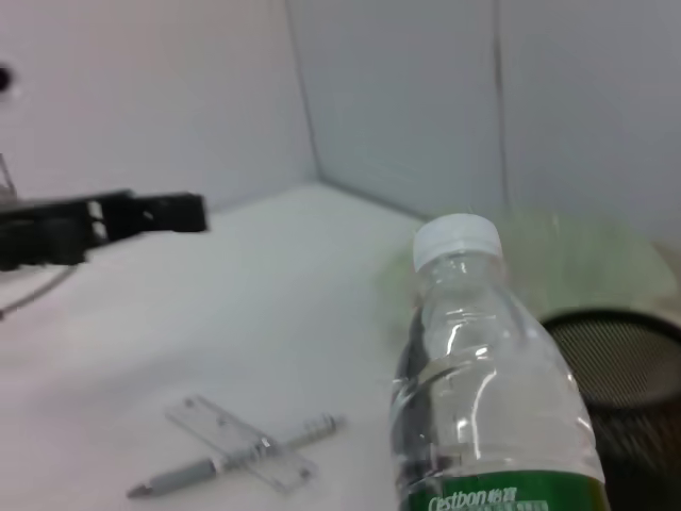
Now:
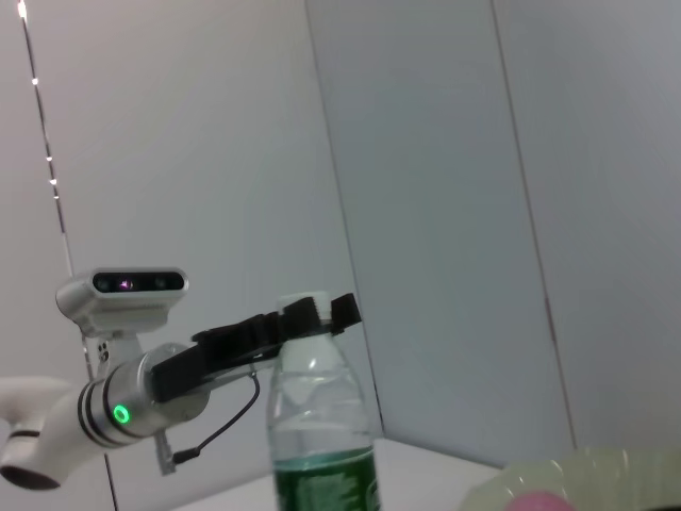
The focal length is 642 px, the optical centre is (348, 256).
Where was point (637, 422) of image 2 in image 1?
[573, 189]
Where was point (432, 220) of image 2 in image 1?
out of view
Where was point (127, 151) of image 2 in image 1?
out of view
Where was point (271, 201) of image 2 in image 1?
out of view
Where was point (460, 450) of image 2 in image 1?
[392, 202]
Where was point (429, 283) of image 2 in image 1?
[371, 18]
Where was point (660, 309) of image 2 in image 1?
[622, 69]
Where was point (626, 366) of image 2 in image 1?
[572, 131]
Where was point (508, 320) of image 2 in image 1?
[454, 70]
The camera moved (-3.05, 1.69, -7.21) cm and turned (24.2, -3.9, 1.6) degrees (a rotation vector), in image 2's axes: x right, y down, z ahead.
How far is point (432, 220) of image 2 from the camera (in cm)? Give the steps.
Same point in image 1: out of view, so can't triangulate
Depth by eye ~ 80.8 cm
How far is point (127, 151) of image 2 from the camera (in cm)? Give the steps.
Same point in image 1: out of view, so can't triangulate
Depth by eye ~ 85.4 cm
